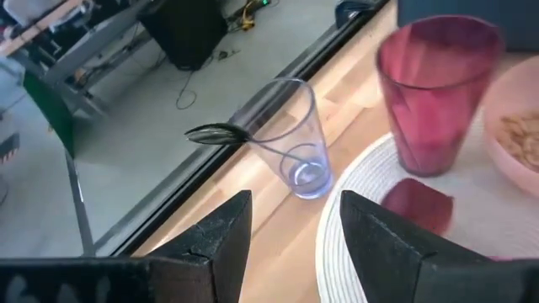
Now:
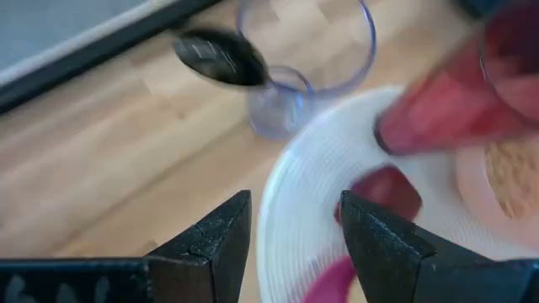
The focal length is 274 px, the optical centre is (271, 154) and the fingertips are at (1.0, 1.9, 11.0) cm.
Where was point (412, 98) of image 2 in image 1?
[398, 128]
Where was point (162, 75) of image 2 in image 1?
[231, 181]
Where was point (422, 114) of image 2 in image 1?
[407, 133]
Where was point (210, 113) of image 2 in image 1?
[266, 195]
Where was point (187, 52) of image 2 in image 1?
[196, 136]
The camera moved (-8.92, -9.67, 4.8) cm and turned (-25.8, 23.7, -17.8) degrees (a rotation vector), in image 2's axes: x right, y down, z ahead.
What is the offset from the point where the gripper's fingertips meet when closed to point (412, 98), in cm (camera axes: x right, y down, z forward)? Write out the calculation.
Match in image 1: (398, 128)
Lens distortion: small
With the camera's turn undone = (398, 128) rotated by (25.8, -23.7, 17.8) degrees = (305, 25)
Parallax in x = 305 - 412 = -107 px
Pixels from centre = 305 - 271 = 34 px
Depth = (focal length × move right - pixels from centre × move ahead) / parallax = (274 × (-8.92) - 34 × 4.8) / (-107) = (-2444.08 - 163.2) / (-107) = -2607.28 / (-107) = 24.4 cm
Right of the camera = (x - centre x) × depth / focal length = (412 - 271) × 24.4 / 274 = 12.6 cm
Down from the camera = (y - centre y) × depth / focal length = (98 - 154) × 24.4 / 274 = -5.0 cm
Offset = (right, down, depth) - fingertips = (12.6, -5.0, 24.4) - (1.0, 1.9, 11.0) = (11.6, -6.9, 13.4) cm
If I closed now, would that point be between the fingertips? no
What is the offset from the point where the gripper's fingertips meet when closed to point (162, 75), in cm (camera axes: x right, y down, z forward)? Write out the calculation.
Match in image 1: (231, 181)
Lens distortion: small
With the camera's turn undone = (231, 181) rotated by (25.8, -23.7, 17.8) degrees = (105, 8)
Parallax in y = 8 - 75 = -67 px
Pixels from centre = 8 - 154 = -146 px
Depth = (focal length × move down - pixels from centre × move ahead) / parallax = (274 × (-9.67) - (-146) × 4.8) / (-67) = (-2649.58 - (-700.8)) / (-67) = -1948.78 / (-67) = 29.1 cm
Right of the camera ≈ -11.8 cm
Down from the camera ≈ -8.4 cm
Offset = (right, down, depth) - fingertips = (-11.8, -8.4, 29.1) - (1.0, 1.9, 11.0) = (-12.8, -10.3, 18.1) cm
If I closed now, would that point be between the fingertips? no
